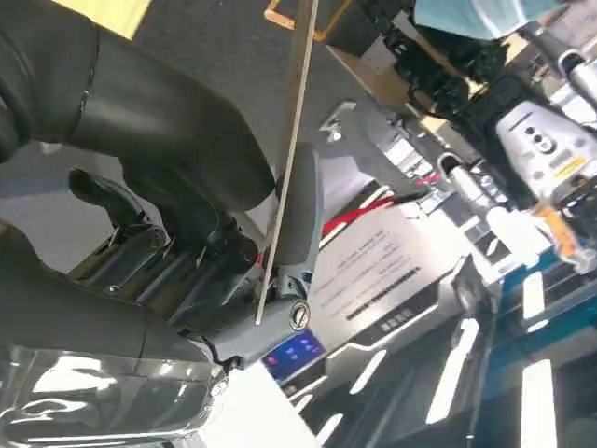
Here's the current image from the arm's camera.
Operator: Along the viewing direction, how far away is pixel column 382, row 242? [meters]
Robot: Pixel column 382, row 242 sits about 7.427 meters away.
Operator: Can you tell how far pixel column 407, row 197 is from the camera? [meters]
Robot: Maybe 3.194 meters.
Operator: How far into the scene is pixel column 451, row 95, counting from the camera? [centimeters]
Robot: It's about 170.9 centimeters away.
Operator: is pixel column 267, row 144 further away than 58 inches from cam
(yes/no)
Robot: Yes
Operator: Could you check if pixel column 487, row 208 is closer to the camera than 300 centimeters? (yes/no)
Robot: Yes
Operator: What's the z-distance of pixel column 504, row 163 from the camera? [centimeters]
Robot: Roughly 168.9 centimeters from the viewpoint.
